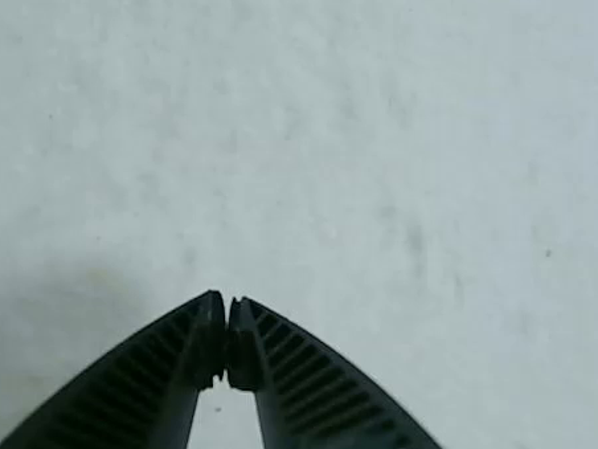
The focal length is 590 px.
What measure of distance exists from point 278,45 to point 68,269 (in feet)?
0.316

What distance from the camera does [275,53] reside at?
193 millimetres

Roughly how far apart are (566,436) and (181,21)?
0.605ft

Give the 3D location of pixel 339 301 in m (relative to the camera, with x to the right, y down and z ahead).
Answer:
(0.012, 0.024, 0.185)

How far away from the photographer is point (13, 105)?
0.162 metres

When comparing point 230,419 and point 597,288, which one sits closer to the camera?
point 230,419

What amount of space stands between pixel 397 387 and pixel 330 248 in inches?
1.88

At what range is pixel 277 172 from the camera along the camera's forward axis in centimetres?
18.6

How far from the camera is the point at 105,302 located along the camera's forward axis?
16.0 centimetres

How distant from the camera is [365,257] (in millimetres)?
191

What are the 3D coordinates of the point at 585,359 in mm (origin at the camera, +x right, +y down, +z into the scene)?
(100, 47, 213)

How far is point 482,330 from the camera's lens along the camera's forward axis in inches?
7.90

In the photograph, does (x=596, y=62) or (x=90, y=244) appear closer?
(x=90, y=244)

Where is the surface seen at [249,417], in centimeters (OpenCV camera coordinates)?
(-1.4, 5.4, 16.6)

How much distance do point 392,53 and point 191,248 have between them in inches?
3.87

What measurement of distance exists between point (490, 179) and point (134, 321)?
0.130 m

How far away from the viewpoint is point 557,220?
21.9cm

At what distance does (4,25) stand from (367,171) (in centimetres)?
11.7

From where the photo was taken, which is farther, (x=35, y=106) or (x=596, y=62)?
(x=596, y=62)

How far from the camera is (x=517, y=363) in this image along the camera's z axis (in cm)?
20.3

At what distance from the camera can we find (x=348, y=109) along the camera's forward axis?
198 millimetres
